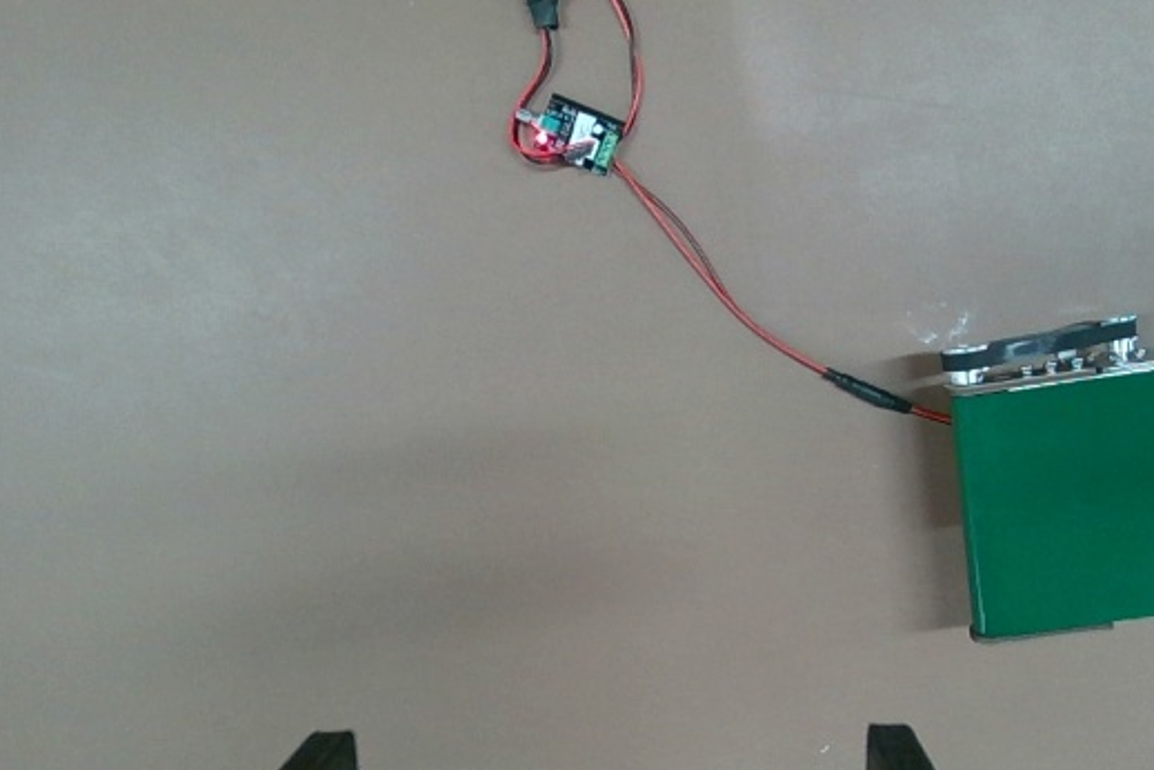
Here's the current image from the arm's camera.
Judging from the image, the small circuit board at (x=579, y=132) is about 2.1 in long.
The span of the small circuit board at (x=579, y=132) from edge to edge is 1.3 in.
